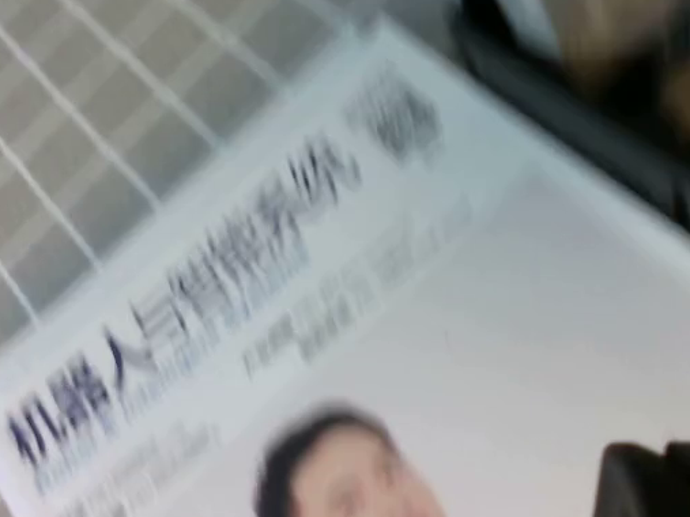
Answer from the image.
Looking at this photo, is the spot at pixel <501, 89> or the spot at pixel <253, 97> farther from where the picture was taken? spot at pixel <253, 97>
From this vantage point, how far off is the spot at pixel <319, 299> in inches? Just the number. 10.8
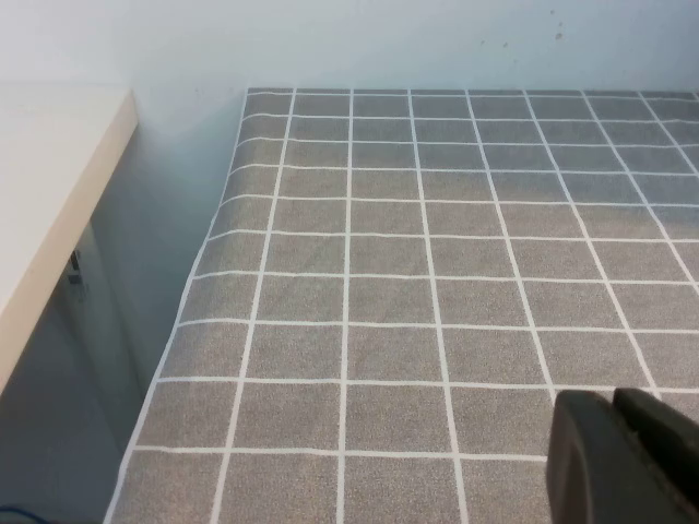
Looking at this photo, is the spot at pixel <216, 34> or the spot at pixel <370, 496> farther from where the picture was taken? spot at pixel <216, 34>
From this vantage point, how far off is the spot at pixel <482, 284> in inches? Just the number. 15.7
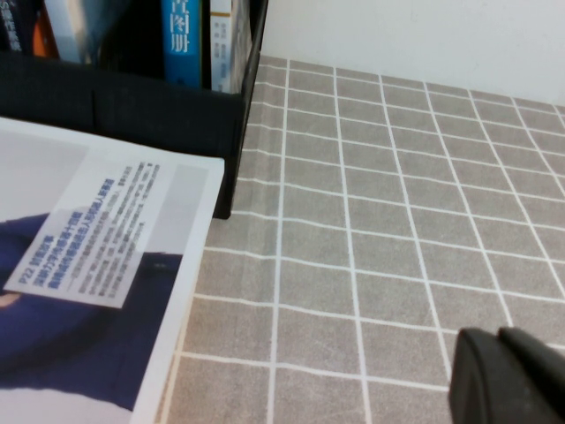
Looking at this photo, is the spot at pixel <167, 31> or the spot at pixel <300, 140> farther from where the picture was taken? spot at pixel <300, 140>
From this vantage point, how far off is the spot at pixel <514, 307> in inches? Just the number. 14.0
